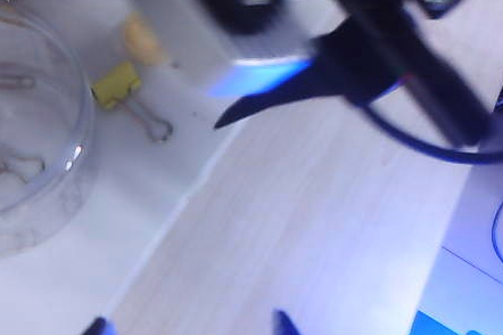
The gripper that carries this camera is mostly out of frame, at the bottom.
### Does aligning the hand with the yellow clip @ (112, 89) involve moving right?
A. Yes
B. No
B.

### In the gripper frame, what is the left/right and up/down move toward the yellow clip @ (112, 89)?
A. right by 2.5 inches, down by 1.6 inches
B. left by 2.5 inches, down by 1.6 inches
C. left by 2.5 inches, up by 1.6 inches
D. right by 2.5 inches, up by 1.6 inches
B.

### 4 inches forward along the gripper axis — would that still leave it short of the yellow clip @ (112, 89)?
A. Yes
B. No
A.

